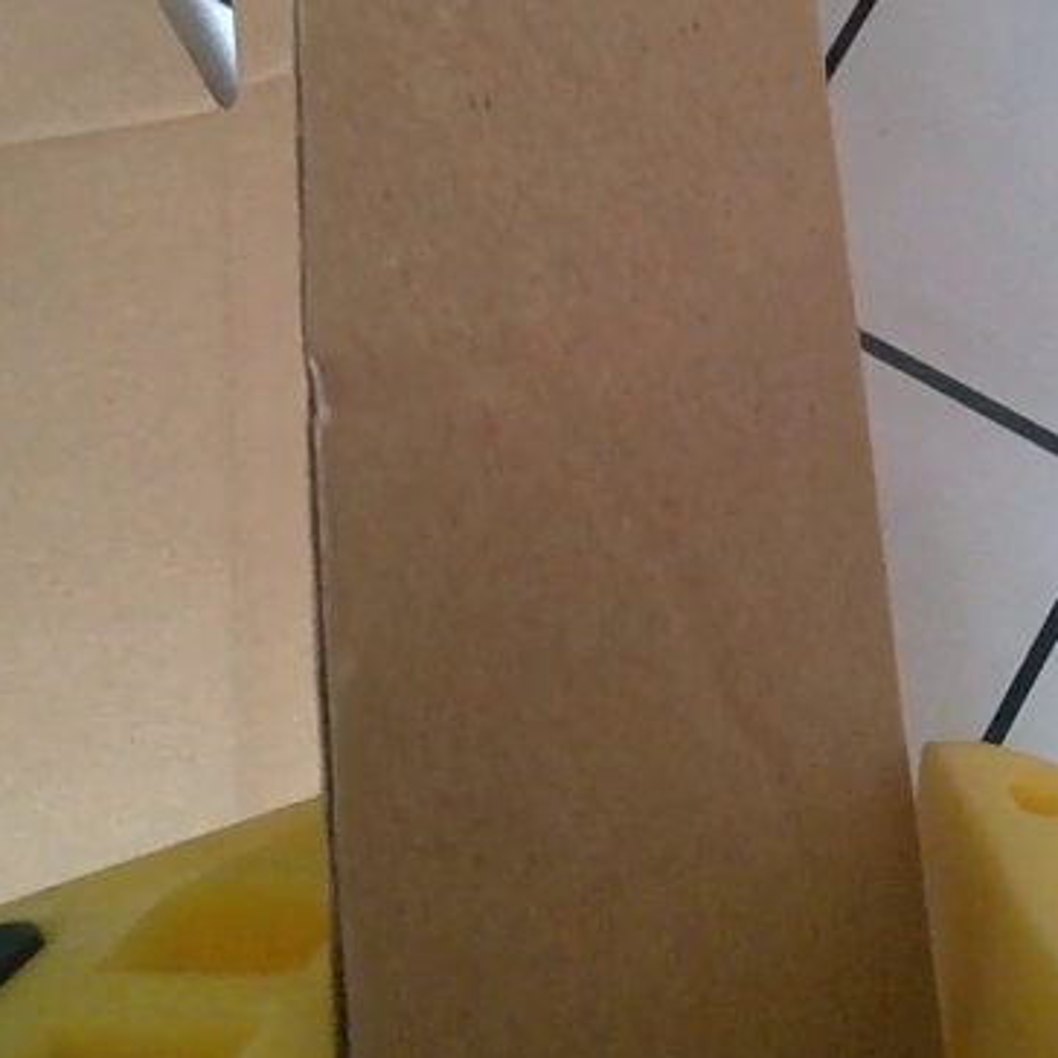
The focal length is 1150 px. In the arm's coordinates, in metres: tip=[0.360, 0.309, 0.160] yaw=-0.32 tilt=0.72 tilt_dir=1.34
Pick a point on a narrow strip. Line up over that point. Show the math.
Narrow strip: at (588, 402)
Going straight down, the gripper lands at: (713, 807)
Gap right in the image ~ -0.006 m
Gap up in the image ~ 0.028 m
Image right, in the arm's axes = (cos(yaw), sin(yaw)) = (cos(-0.32), sin(-0.32)) = (0.949, -0.315)
Image up, in the arm's axes = (-sin(yaw), cos(yaw)) = (0.315, 0.949)
Move = gap right * image right + gap up * image up = -0.006 * (0.949, -0.315) + 0.028 * (0.315, 0.949) = (0.003, 0.028) m
New position = tip + move = (0.360, 0.309) + (0.003, 0.028) = (0.363, 0.337) m
Length of the move = sqrt(0.003**2 + 0.028**2) = 0.028 m
Lined up to begin with (within 0.02 m)? 0.028 >= 0.02, so no
